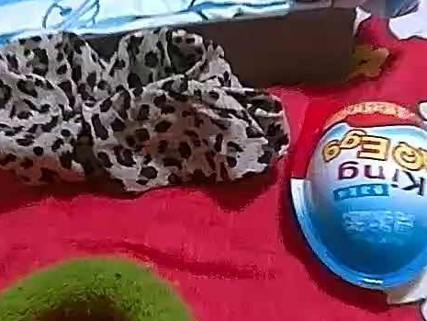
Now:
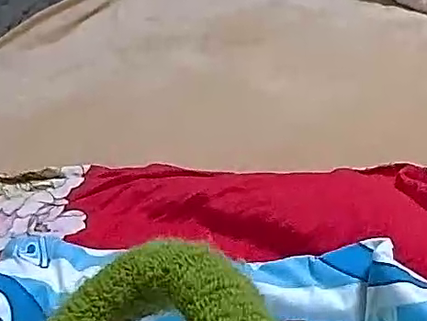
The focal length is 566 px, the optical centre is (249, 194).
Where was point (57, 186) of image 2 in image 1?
out of view
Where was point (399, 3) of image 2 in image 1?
out of view
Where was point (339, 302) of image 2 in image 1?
out of view
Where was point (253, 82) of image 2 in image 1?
out of view
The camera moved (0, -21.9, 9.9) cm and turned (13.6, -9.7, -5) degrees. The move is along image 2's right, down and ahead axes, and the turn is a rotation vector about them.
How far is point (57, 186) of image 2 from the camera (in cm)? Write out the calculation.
In image 1: out of view, so can't triangulate
Depth by eye: about 49.8 cm
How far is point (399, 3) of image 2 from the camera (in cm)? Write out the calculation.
In image 1: out of view, so can't triangulate
Depth by eye: about 87.3 cm
